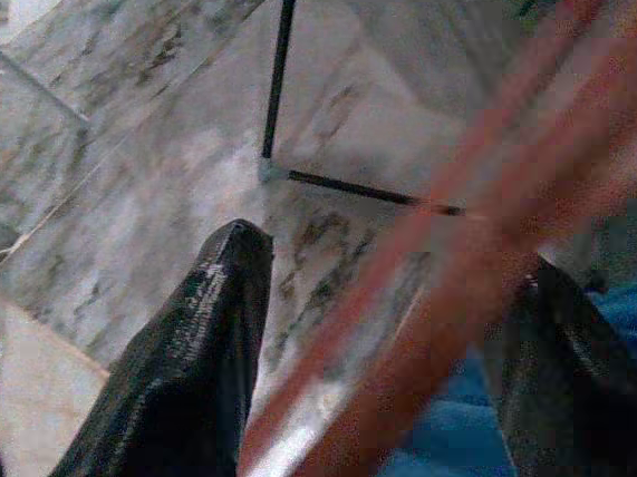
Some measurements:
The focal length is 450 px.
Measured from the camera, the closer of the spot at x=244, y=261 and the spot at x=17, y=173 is the spot at x=244, y=261.
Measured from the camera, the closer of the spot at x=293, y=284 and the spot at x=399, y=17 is the spot at x=293, y=284.
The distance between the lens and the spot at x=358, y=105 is 91.2 centimetres.
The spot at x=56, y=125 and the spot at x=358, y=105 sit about 56.8 centimetres from each other.
